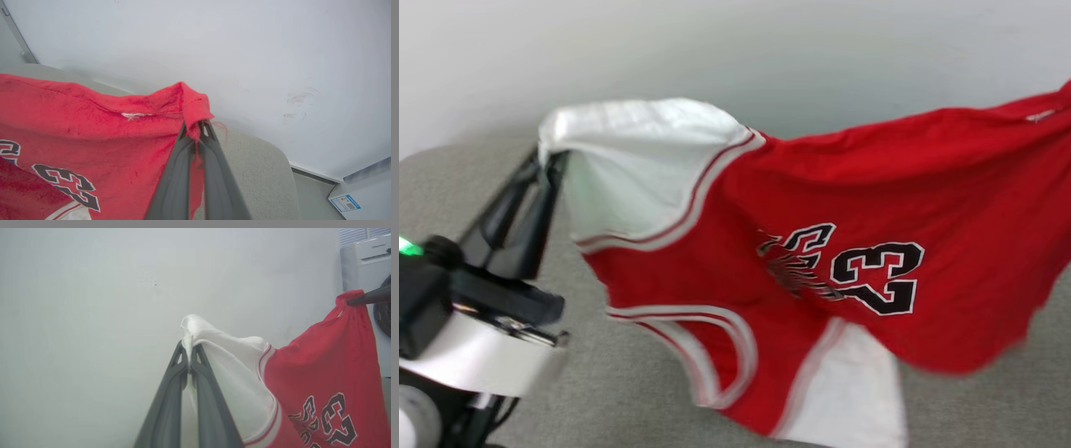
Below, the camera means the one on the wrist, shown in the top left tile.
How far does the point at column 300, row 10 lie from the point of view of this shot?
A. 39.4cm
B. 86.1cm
A
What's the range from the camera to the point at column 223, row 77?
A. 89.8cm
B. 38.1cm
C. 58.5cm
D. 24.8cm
C
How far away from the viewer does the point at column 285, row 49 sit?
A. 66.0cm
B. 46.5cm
B
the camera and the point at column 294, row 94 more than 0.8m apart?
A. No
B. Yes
A
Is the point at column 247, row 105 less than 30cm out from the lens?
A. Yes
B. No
B
